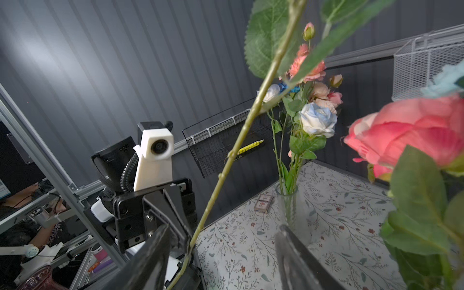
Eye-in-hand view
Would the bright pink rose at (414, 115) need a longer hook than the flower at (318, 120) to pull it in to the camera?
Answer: no
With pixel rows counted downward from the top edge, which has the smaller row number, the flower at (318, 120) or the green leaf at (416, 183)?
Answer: the flower
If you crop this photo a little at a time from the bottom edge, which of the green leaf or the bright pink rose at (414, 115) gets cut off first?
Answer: the green leaf
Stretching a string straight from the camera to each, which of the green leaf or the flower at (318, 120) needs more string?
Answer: the flower
